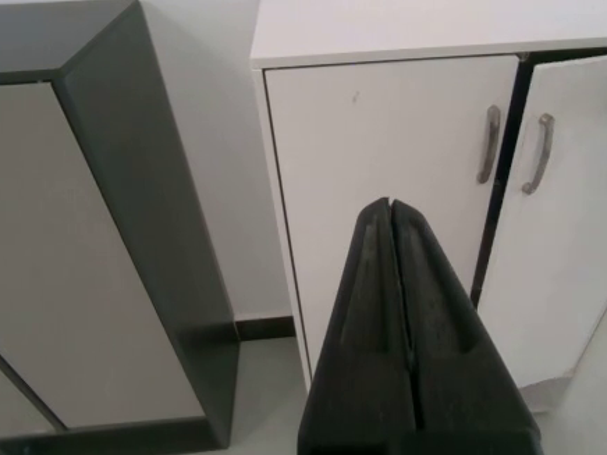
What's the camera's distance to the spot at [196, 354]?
Relative to the camera, the spot at [196, 354] sits at a depth of 75.1cm.
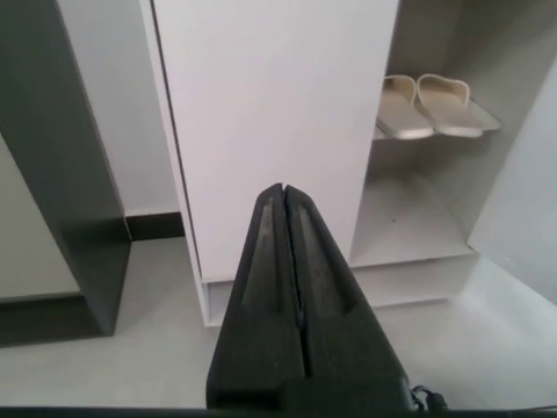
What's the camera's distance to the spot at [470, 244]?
Relative to the camera, the spot at [470, 244] sits at a depth of 65.6cm.
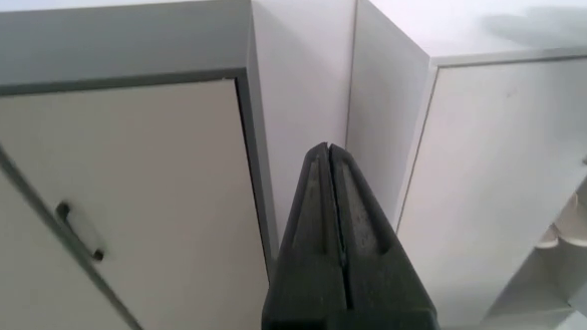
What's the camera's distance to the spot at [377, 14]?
Relative to the camera, the spot at [377, 14] sits at a depth of 41.9cm.
